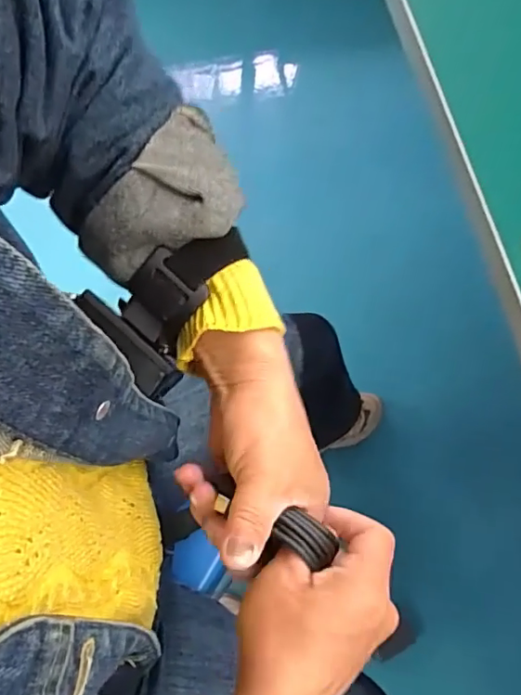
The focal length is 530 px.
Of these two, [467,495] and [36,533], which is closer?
[36,533]

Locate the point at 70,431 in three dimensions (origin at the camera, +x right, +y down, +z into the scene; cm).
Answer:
(-6.1, 2.8, 16.3)

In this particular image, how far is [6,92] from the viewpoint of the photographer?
22.0cm

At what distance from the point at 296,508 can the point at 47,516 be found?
0.397 ft

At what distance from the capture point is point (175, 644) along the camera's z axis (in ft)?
1.279

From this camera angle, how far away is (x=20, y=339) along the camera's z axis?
0.136m

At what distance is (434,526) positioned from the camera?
101.3 centimetres

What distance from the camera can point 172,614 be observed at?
405 mm

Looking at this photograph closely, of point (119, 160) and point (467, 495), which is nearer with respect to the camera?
point (119, 160)

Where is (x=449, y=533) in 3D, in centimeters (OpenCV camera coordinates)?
(36.1, 36.9, 99.8)

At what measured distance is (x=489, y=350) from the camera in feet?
3.505

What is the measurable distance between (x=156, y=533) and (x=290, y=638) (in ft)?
0.370

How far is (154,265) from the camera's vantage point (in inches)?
10.75

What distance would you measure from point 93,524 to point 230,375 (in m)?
0.100

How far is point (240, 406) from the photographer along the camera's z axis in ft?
0.864

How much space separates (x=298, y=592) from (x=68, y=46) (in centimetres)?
25.2

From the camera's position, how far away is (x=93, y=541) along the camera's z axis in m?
0.231

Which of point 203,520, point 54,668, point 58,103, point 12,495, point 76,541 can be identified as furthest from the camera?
point 203,520

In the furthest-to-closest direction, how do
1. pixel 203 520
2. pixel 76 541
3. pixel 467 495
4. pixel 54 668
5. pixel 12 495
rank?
1. pixel 467 495
2. pixel 203 520
3. pixel 76 541
4. pixel 12 495
5. pixel 54 668

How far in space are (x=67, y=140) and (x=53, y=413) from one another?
0.155 metres

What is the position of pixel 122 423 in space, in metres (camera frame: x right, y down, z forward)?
(-0.057, 0.033, 0.212)

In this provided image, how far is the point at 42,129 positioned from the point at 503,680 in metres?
1.027

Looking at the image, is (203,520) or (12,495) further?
(203,520)
